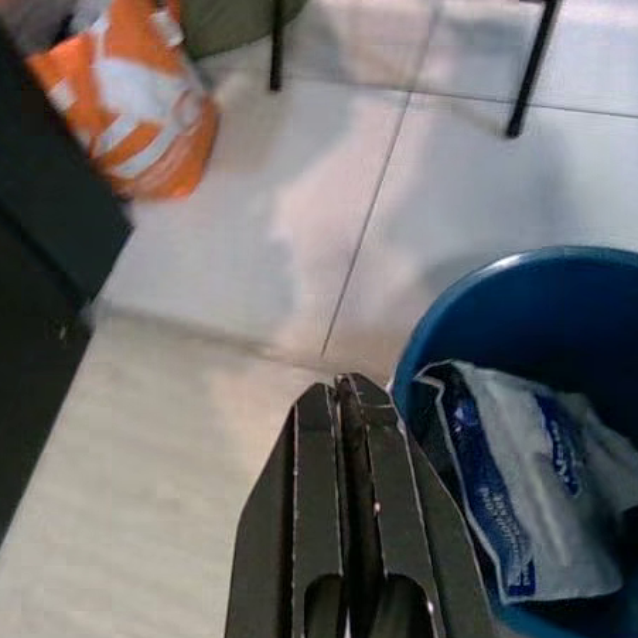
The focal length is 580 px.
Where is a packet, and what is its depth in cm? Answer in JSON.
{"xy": [519, 473], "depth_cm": 44.1}
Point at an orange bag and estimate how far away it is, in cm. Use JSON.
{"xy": [137, 98], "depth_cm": 74.3}
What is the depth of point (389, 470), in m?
0.077
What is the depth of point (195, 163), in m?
0.897
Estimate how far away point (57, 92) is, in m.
0.688
